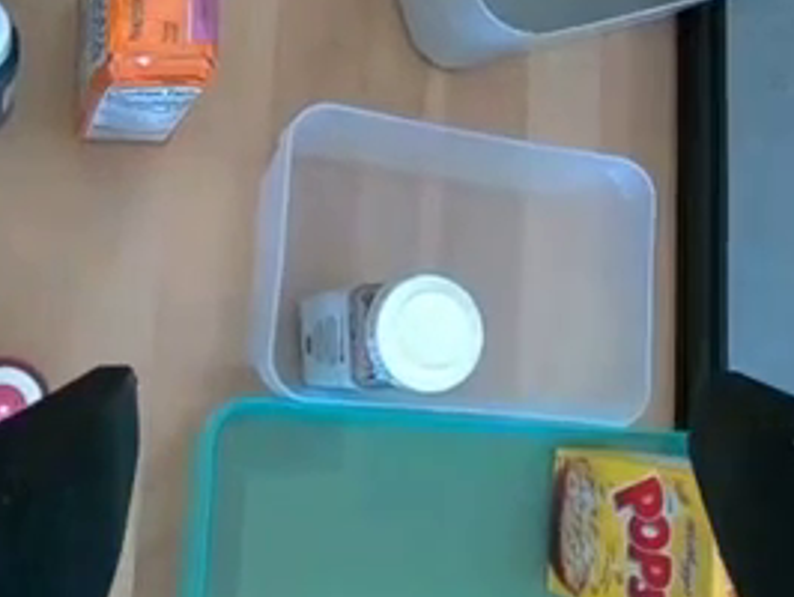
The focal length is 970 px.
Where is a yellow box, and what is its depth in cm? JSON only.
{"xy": [640, 568], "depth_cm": 42.7}
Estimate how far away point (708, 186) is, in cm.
53.9
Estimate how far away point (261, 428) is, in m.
0.457
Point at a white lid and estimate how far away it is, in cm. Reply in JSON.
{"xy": [428, 323], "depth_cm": 37.2}
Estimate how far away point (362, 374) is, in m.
0.387
